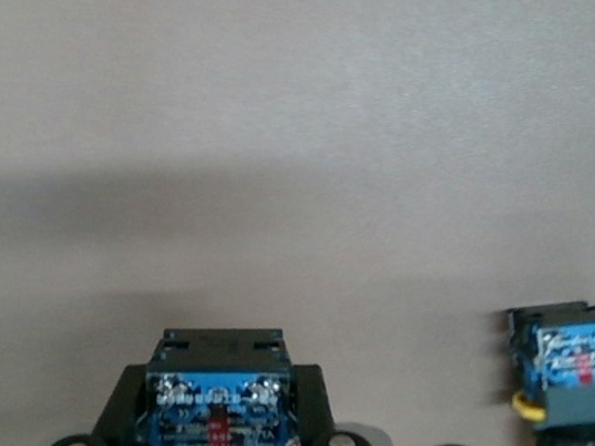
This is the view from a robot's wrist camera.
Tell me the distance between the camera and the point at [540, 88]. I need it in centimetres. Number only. 23.8
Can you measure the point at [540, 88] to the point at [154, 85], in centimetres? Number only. 15.4
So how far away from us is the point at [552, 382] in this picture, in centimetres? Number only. 22.8
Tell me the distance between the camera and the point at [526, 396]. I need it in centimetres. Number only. 23.8
